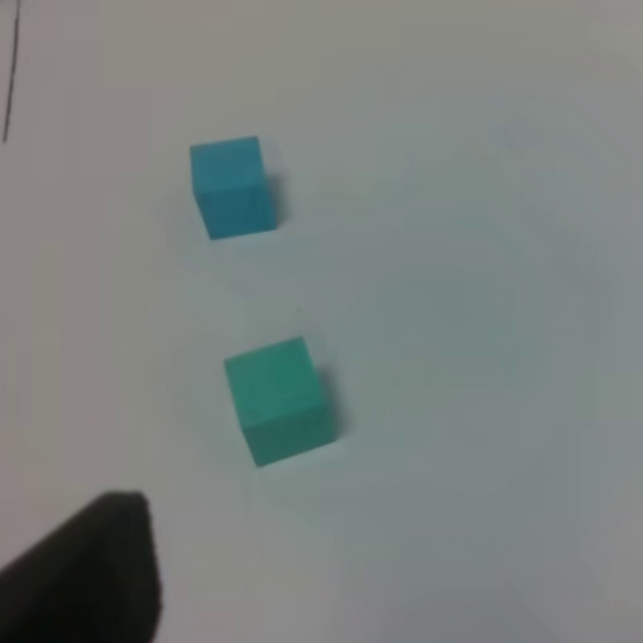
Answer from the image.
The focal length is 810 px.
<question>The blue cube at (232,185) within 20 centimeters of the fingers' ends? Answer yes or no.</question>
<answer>No</answer>
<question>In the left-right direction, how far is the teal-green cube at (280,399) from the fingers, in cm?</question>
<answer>left: 5.0</answer>
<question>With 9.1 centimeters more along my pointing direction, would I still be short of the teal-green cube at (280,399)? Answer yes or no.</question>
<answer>Yes</answer>
